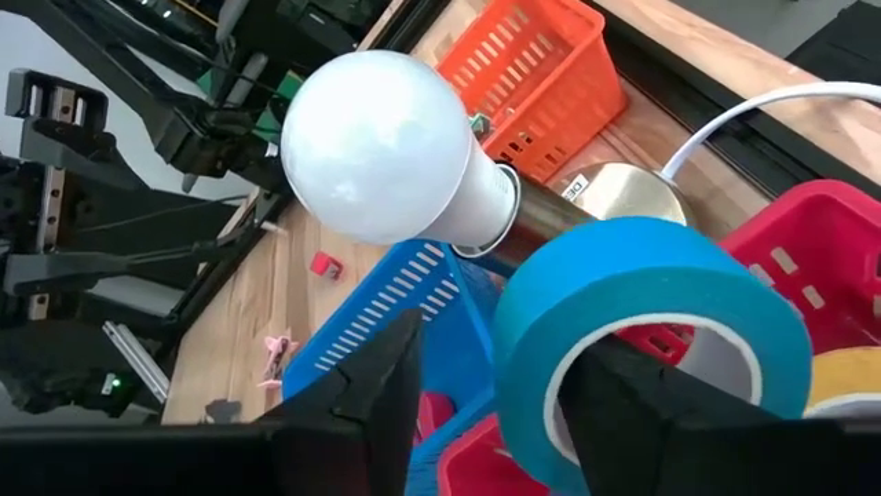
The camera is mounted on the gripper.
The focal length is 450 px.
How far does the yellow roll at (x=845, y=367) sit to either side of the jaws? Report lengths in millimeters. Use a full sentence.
The side-to-side move that centers the gripper on the yellow roll at (x=845, y=367) is 78 mm right.

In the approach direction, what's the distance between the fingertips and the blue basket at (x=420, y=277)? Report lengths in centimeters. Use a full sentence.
The forward distance from the fingertips along the approach axis to the blue basket at (x=420, y=277) is 14.3 cm.

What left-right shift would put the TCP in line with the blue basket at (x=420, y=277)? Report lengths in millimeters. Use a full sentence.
The left/right displacement of the blue basket at (x=420, y=277) relative to the tool tip is 27 mm left.

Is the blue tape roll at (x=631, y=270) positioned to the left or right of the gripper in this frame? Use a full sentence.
The blue tape roll at (x=631, y=270) is positioned to the gripper's right.

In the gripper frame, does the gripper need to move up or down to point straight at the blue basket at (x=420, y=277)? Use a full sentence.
For pointing at the blue basket at (x=420, y=277), the required vertical shift in the tool frame is down.

